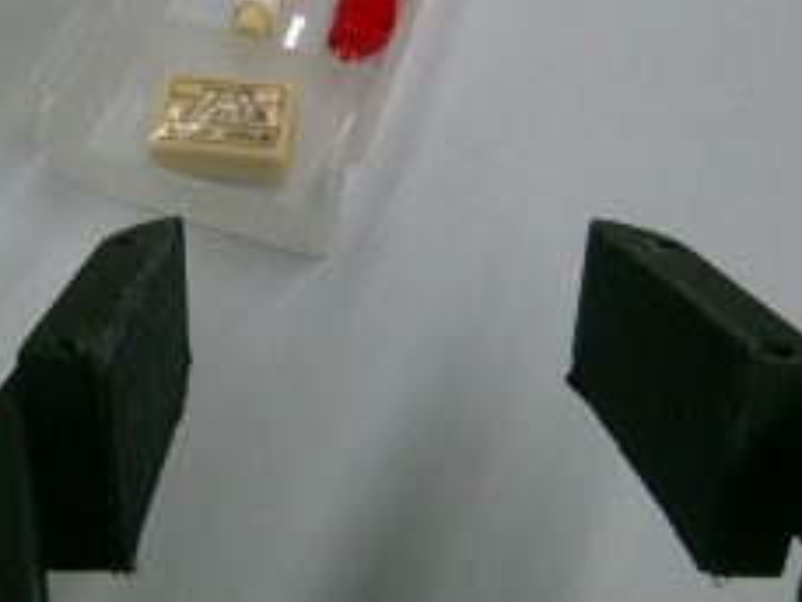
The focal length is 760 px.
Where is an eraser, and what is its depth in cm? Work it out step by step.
Location: (222, 127)
Opposite edges: (153, 123), (293, 134)
Size in the image = √((293 − 153)² + (134 − 123)²) = 140 px
Physical size ≈ 3.3 cm
Depth = focal length × physical size / size in the image = 760 × 3.3 / 140 = 17.9 cm
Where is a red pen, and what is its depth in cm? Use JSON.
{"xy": [362, 26], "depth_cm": 19.8}
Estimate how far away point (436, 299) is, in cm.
17.3
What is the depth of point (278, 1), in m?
0.203
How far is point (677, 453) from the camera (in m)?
0.080
